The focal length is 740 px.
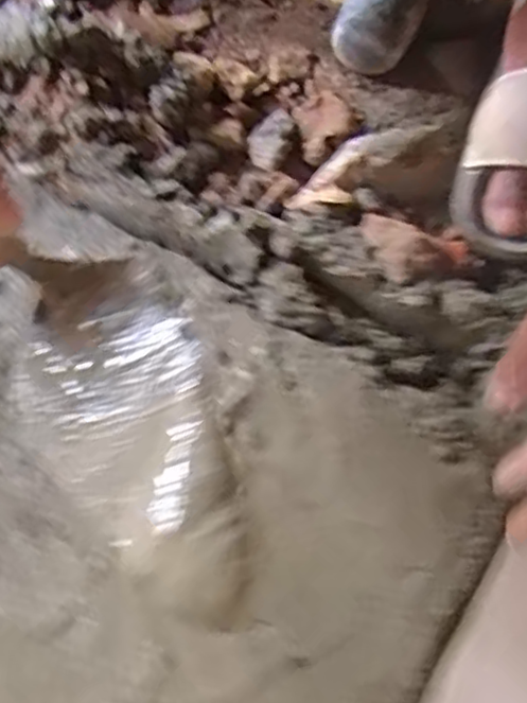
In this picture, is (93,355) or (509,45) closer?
(93,355)

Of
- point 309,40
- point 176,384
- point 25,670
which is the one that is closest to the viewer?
point 176,384

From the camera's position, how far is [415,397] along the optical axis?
475 millimetres

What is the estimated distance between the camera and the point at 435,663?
434 mm

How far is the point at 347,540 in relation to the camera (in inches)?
17.77

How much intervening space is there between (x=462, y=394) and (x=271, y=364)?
13.1 centimetres

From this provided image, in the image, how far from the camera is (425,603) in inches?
17.29

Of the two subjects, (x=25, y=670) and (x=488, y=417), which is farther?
(x=488, y=417)

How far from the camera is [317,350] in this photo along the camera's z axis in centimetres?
48.7

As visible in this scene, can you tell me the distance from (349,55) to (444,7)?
0.113 meters

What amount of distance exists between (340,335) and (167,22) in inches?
12.07

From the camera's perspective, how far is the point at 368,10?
535mm

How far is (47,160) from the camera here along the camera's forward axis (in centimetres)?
52.7

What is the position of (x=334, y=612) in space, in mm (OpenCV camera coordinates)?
(41, 151, 440)

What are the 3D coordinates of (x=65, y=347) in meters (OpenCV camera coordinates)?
(-0.087, -0.002, 0.323)

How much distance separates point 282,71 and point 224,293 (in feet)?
0.686

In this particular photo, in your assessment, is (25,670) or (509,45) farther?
(509,45)

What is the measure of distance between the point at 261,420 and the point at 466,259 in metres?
0.201

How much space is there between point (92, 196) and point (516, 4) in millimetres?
387

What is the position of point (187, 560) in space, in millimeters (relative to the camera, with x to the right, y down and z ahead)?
(-27, 72, 260)

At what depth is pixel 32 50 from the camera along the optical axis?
544 mm

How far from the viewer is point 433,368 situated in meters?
0.521

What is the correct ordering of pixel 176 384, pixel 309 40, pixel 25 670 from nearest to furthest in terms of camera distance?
1. pixel 176 384
2. pixel 25 670
3. pixel 309 40
